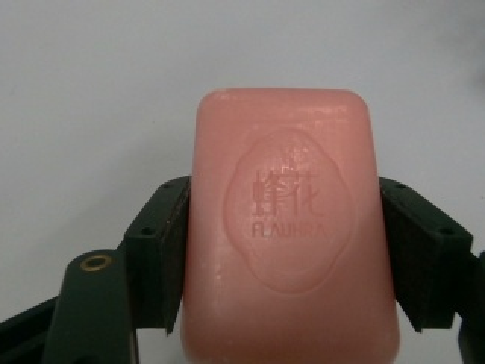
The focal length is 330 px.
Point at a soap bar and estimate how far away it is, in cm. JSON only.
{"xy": [288, 299], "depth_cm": 7.5}
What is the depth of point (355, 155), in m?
0.086
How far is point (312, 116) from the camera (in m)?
0.088
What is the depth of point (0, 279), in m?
0.140
